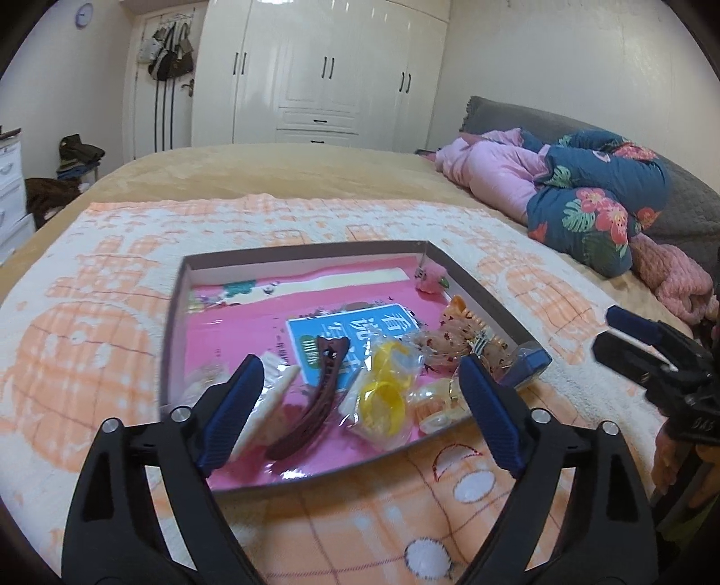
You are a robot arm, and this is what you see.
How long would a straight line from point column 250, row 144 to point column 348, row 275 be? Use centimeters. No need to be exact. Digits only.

134

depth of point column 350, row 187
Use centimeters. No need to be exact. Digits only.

70

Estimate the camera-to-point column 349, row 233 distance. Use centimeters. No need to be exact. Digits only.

41

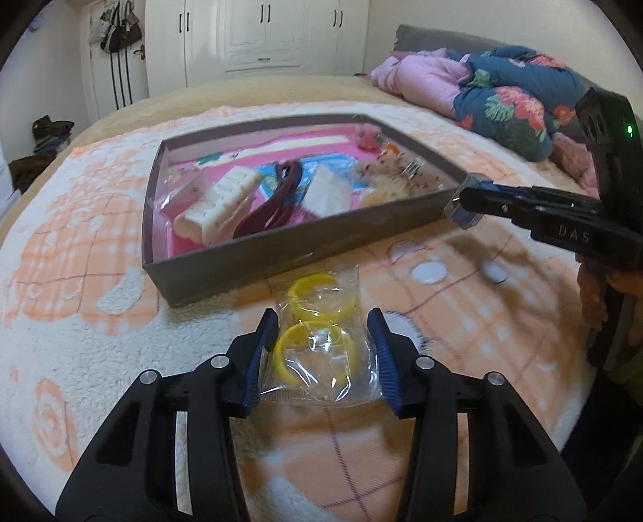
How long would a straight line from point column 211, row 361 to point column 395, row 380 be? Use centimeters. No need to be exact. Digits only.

6

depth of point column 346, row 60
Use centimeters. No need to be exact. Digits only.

215

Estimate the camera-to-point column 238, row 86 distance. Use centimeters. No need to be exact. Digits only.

85

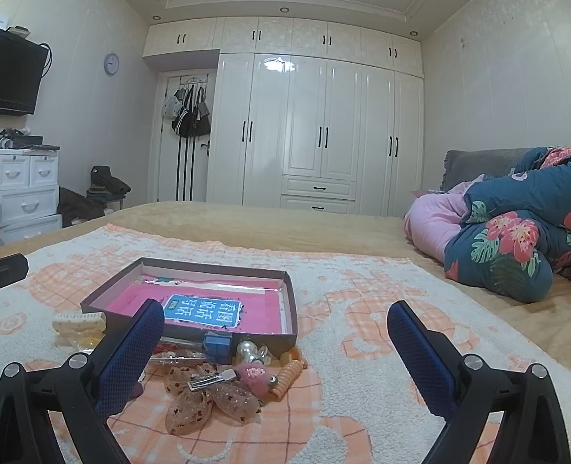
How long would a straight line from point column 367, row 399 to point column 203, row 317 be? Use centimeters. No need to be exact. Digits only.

26

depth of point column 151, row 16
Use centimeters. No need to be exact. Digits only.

221

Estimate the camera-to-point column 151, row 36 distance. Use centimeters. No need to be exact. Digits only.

244

